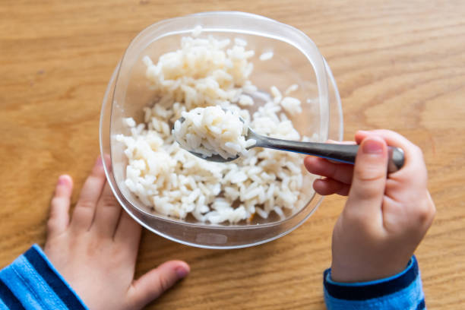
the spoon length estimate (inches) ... 5
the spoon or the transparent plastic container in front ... spoon
